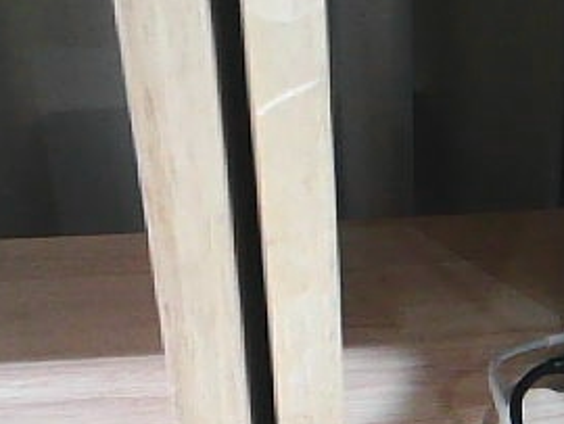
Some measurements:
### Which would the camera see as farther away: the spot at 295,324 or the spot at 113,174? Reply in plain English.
Between the spot at 295,324 and the spot at 113,174, the more distant from the lens is the spot at 113,174.

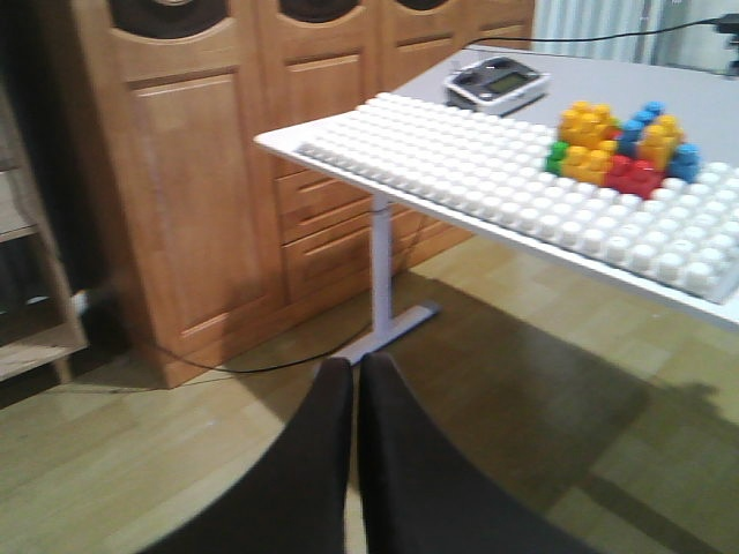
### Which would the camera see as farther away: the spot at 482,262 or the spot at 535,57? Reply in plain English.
Between the spot at 482,262 and the spot at 535,57, the more distant from the lens is the spot at 482,262.

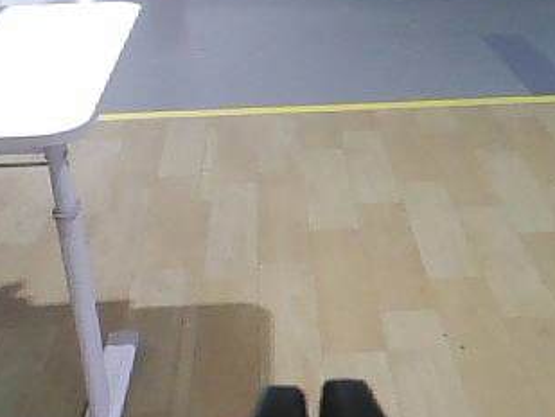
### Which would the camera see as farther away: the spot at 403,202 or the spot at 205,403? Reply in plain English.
Between the spot at 403,202 and the spot at 205,403, the more distant from the lens is the spot at 403,202.

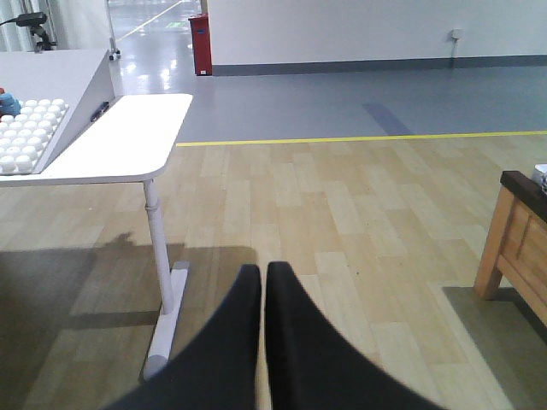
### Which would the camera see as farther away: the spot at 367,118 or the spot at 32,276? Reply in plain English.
Between the spot at 367,118 and the spot at 32,276, the more distant from the lens is the spot at 367,118.

